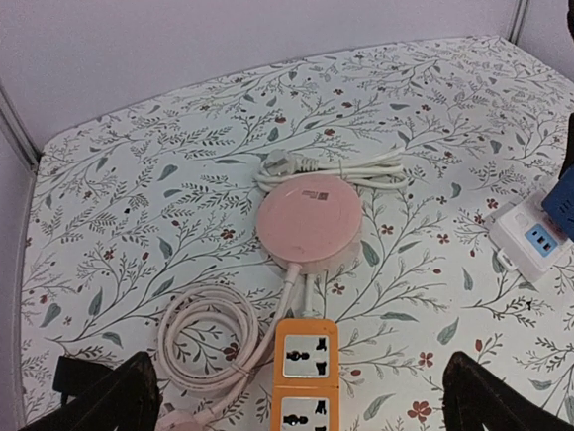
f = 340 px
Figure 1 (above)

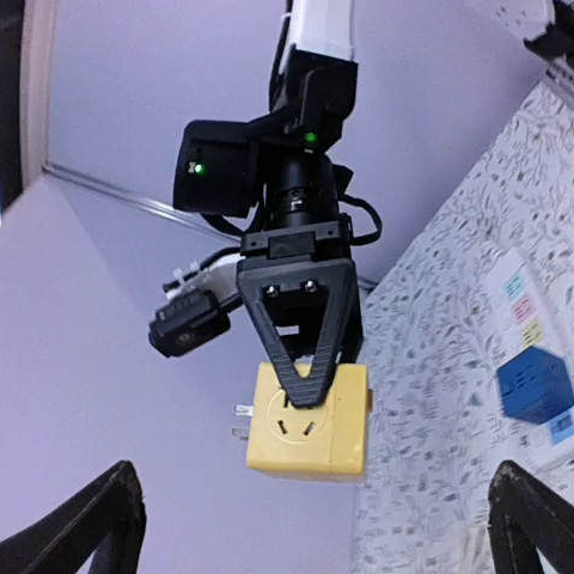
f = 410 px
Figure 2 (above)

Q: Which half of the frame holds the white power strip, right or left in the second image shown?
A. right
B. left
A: A
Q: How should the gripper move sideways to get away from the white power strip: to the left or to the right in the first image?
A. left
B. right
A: A
